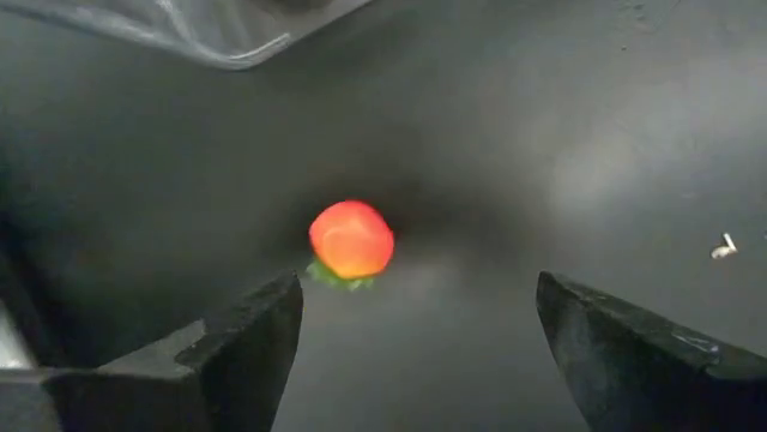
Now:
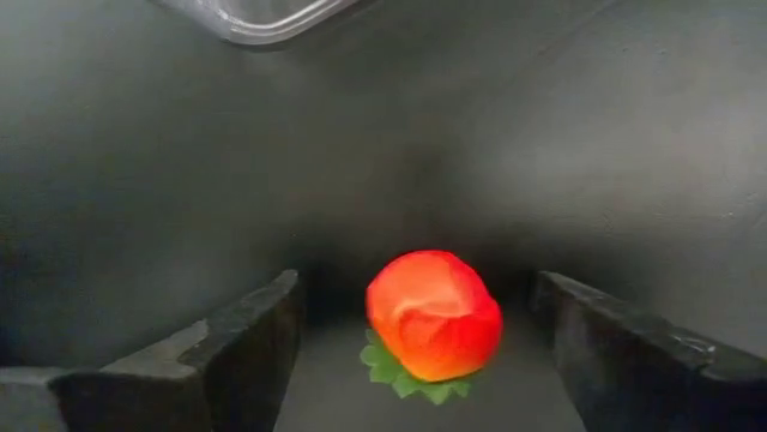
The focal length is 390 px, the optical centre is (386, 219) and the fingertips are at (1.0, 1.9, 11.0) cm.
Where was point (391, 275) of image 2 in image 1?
[323, 216]
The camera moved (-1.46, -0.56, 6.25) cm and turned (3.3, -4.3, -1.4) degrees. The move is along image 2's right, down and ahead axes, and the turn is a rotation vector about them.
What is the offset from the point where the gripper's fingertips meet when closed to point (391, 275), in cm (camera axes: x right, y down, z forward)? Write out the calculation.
Match in image 1: (323, 216)
Lens distortion: small
With the camera's turn undone = (323, 216) rotated by (-3.3, 4.3, 1.4) degrees = (352, 237)
Parallax in x = 352 − 391 = -39 px
Pixels from centre = 352 − 386 = -34 px
Depth = (focal length × move right − pixels from centre × move ahead) / parallax = (390 × (-1.46) − (-34) × 6.25) / (-39) = (-569.4 − (-212.5)) / (-39) = -356.9 / (-39) = 9.2 cm
Right of the camera = (x − centre x) × depth / focal length = (391 − 386) × 9.2 / 390 = 0.1 cm
Down from the camera = (y − centre y) × depth / focal length = (275 − 219) × 9.2 / 390 = 1.3 cm
From the fingertips = (right, down, depth) − fingertips = (0.1, 1.3, 9.2) − (1.0, 1.9, 11.0) = (-0.9, -0.6, -1.8) cm
Between the fingers? maybe
